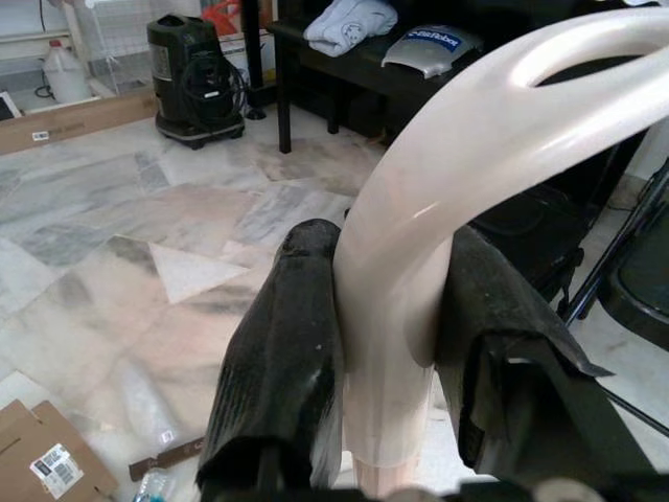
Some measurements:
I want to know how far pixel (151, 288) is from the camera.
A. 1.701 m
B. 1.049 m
B. 1.049 m
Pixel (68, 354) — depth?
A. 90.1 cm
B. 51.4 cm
A. 90.1 cm
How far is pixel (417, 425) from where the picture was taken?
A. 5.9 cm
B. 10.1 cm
B. 10.1 cm
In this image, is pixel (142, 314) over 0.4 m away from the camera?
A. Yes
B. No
A. Yes
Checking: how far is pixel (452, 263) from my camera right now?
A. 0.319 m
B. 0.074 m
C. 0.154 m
B. 0.074 m
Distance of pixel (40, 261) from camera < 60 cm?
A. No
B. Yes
A. No
